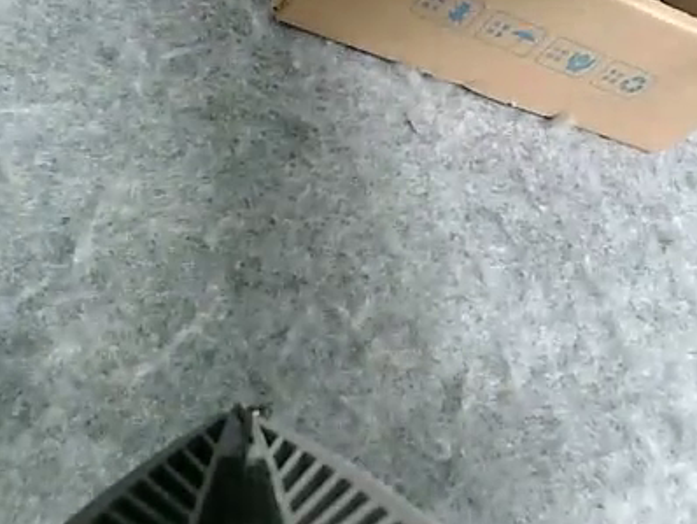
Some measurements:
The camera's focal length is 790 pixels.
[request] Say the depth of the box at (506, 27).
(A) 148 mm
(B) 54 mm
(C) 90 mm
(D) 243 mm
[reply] D
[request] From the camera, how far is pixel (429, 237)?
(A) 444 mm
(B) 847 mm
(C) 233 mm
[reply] C
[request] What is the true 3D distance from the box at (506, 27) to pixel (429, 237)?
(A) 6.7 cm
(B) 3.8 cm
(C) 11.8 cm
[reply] A
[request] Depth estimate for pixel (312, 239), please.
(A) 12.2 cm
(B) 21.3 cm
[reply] B
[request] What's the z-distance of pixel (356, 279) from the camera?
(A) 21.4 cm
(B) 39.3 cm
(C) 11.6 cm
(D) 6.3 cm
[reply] A
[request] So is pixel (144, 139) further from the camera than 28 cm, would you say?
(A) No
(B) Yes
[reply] A
